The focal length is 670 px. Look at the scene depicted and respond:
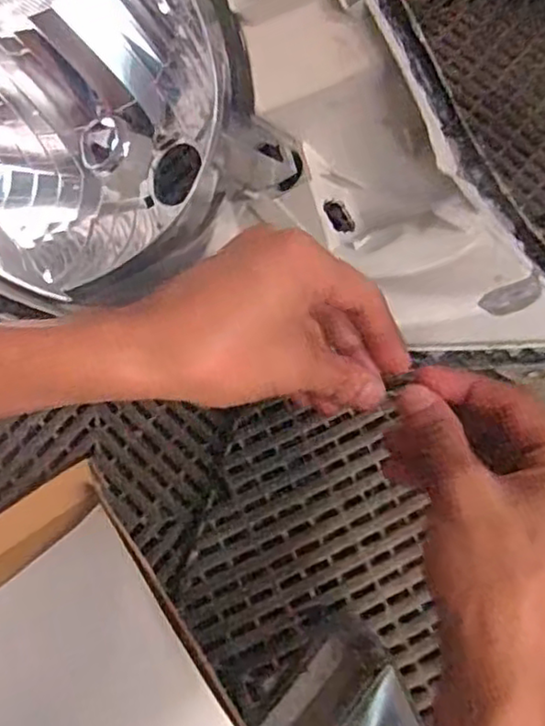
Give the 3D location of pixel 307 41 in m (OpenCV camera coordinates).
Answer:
(0.017, -0.171, 0.341)

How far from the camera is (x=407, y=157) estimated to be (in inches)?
14.54

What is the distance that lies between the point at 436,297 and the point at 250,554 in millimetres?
204

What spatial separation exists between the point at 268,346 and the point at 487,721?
0.151 m

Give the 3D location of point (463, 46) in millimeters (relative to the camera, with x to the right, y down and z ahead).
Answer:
(152, -261, 544)

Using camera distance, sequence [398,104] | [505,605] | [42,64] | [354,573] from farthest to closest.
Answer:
1. [354,573]
2. [42,64]
3. [398,104]
4. [505,605]

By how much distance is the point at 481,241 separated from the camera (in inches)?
14.55

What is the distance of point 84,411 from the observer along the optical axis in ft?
1.514

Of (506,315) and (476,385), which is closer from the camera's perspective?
(476,385)

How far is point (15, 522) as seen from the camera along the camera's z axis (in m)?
0.432

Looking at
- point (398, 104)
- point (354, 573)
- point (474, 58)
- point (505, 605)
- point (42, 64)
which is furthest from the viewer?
point (474, 58)

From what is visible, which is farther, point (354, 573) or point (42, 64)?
point (354, 573)

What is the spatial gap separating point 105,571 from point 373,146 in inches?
11.29

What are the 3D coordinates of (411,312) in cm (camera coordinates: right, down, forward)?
(7.5, -3.2, 38.9)

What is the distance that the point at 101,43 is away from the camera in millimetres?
389

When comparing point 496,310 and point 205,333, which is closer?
point 205,333

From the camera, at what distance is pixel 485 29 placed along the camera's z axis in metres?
0.549

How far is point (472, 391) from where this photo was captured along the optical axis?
1.089 feet

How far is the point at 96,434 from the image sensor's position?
463 millimetres

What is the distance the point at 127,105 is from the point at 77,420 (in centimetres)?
21.8

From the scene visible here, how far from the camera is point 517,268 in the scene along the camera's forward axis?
39.9cm

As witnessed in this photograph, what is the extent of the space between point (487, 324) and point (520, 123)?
8.84 inches

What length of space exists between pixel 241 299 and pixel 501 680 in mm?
165
